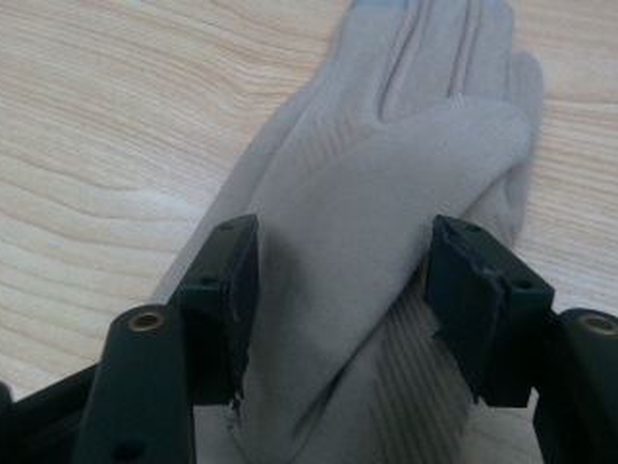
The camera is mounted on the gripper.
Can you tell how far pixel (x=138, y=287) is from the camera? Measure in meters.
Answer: 0.117
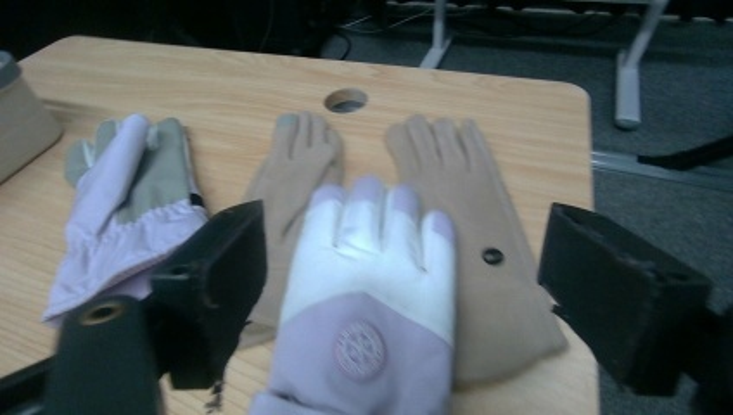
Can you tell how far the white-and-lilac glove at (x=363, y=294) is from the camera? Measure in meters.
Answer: 0.217
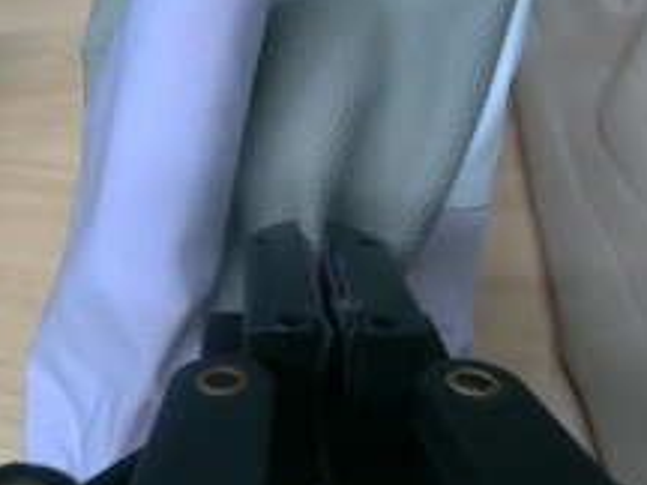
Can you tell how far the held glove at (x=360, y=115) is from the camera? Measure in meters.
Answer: 0.113
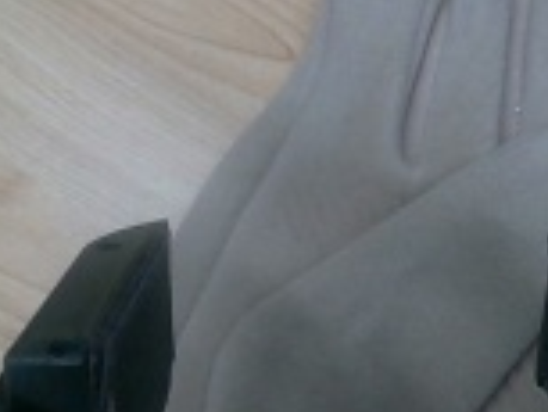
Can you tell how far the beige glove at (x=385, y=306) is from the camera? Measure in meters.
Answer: 0.113
